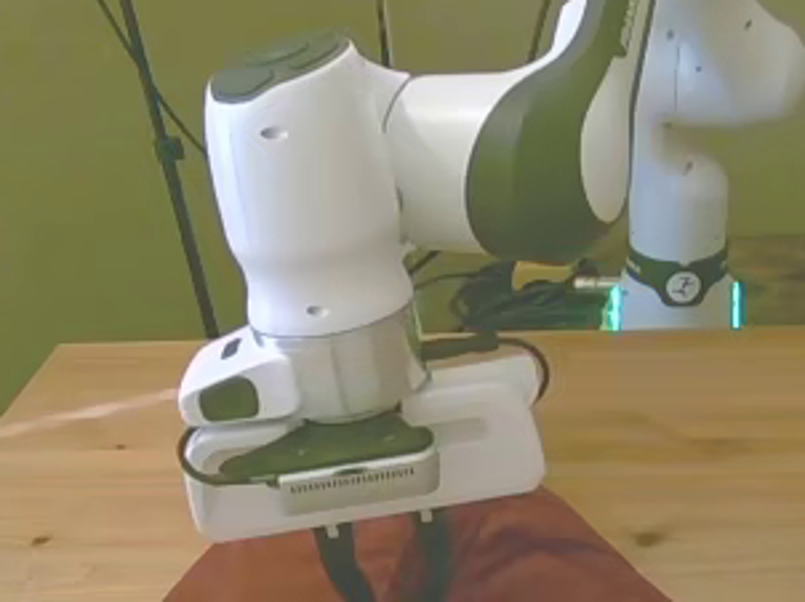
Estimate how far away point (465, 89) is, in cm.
53.7
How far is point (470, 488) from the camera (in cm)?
59.6
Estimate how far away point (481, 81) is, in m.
0.54
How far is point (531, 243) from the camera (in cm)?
52.6
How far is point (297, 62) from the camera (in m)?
0.48
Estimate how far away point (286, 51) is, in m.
0.50
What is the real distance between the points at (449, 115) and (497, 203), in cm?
5.5
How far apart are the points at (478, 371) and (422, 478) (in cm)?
7.0
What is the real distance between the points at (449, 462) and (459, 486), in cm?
1.7
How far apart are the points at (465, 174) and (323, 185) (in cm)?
7.5
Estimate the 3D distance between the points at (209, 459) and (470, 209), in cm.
19.7
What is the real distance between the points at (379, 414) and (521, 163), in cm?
15.3
